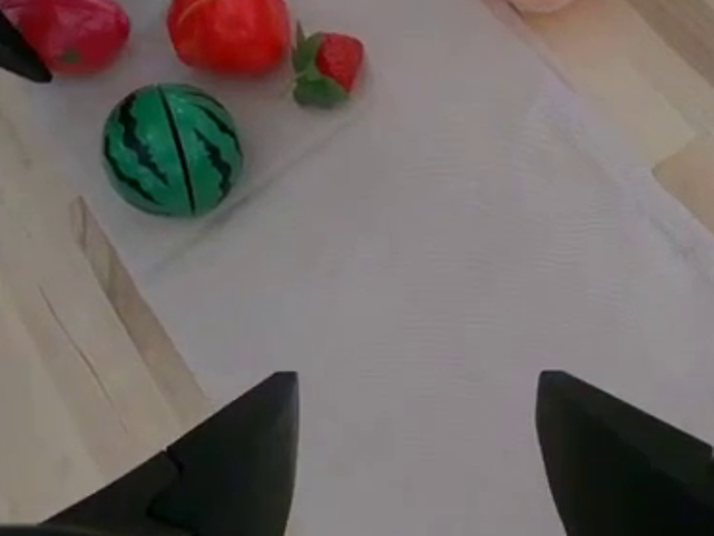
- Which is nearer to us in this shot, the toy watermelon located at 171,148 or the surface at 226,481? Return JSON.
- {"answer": "surface at 226,481"}
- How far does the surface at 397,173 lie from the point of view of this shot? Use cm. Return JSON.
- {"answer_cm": 30.7}
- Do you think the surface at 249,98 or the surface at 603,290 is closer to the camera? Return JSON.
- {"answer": "surface at 603,290"}
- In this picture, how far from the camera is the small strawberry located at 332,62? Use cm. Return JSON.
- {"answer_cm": 29.9}
